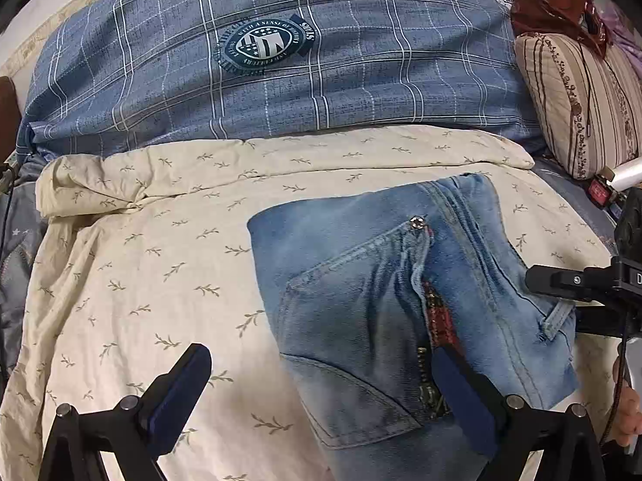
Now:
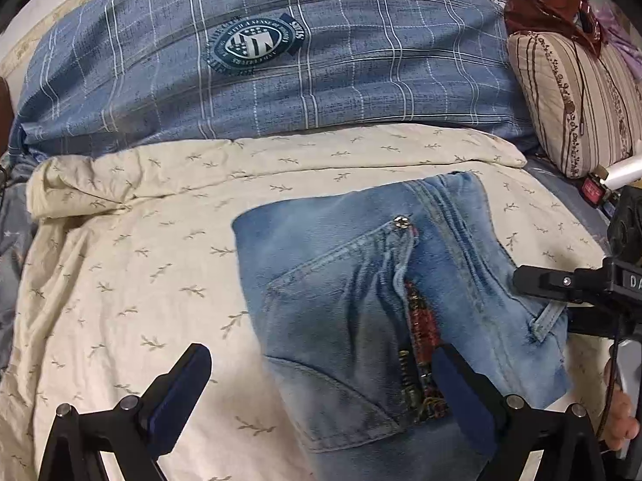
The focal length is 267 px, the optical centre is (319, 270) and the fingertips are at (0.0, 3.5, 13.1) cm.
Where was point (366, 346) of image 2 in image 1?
[385, 344]
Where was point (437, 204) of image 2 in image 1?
[451, 206]
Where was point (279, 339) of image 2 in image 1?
[297, 337]
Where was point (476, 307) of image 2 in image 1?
[489, 307]
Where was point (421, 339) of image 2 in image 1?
[438, 336]
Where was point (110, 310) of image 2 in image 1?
[122, 308]
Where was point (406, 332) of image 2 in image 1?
[424, 330]
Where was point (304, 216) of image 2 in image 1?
[319, 216]
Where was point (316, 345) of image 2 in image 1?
[335, 343]
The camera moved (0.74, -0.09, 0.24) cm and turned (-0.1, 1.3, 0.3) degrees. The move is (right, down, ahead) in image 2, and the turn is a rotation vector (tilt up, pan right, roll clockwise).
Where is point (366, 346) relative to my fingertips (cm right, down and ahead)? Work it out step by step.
In image 1: (385, 344)
Lens distortion: too large to triangulate
Estimated depth ≈ 13.0 cm
Right of the camera ≈ 2.4 cm
Down from the camera ≈ 3.9 cm
Offset = (right, down, depth) - fingertips = (2.4, 3.9, 13.0) - (0.0, 3.5, 13.1) = (2.4, 0.4, -0.1) cm
Between the fingers? maybe
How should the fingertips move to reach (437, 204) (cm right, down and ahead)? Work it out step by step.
In image 1: (451, 206)
Lens distortion: too large to triangulate
Estimated depth ≈ 17.4 cm
Right of the camera ≈ 8.5 cm
Down from the camera ≈ -4.7 cm
Offset = (right, down, depth) - fingertips = (8.5, -4.7, 17.4) - (0.0, 3.5, 13.1) = (8.5, -8.2, 4.3) cm
Between the fingers? no
